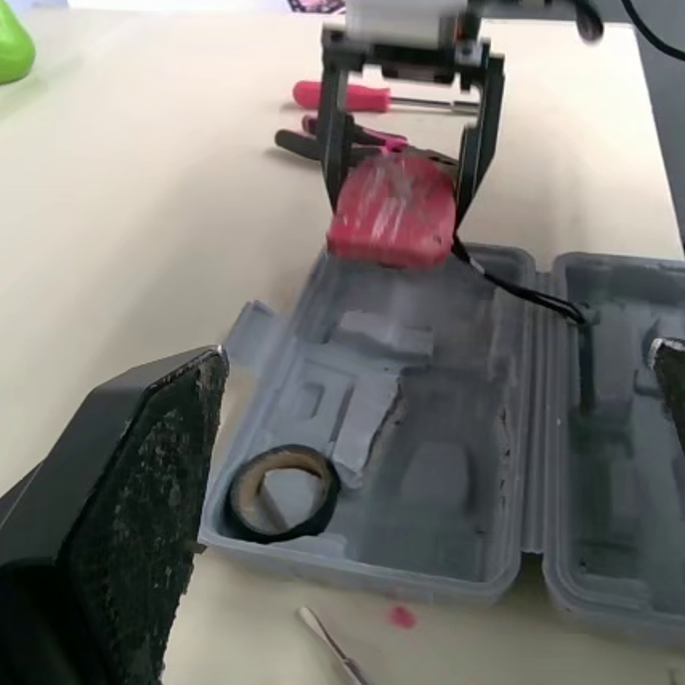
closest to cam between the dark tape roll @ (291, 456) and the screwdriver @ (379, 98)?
the dark tape roll
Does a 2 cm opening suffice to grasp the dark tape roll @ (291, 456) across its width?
no
